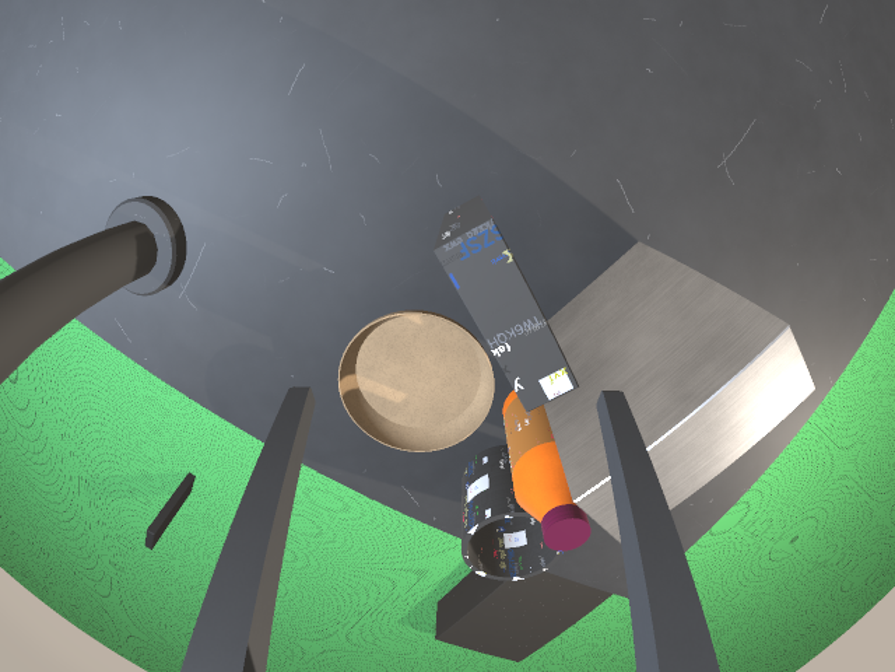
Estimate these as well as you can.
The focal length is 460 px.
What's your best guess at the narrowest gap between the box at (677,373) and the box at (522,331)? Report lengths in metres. 0.021
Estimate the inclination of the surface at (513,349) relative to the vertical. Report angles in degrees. 90
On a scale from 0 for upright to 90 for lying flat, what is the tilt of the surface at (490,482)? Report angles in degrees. 1
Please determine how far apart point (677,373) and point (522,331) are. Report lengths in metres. 0.080
